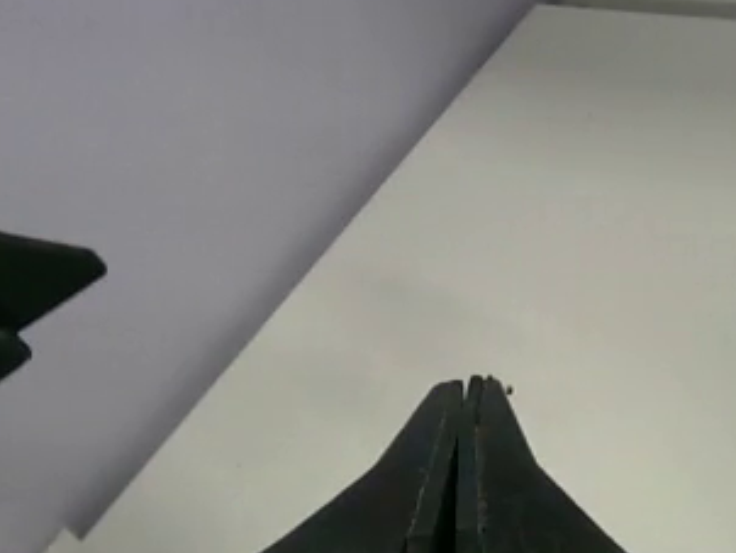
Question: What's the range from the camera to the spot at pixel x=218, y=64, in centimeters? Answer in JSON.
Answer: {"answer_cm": 86}

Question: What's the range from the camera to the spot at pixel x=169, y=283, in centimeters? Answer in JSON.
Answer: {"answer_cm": 89}

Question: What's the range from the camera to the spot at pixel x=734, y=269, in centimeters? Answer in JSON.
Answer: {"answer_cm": 63}

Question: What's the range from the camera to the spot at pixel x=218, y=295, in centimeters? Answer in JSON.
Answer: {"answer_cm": 92}

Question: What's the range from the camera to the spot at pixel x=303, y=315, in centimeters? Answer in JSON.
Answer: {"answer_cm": 88}

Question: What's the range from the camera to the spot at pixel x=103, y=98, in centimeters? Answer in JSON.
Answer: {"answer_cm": 81}

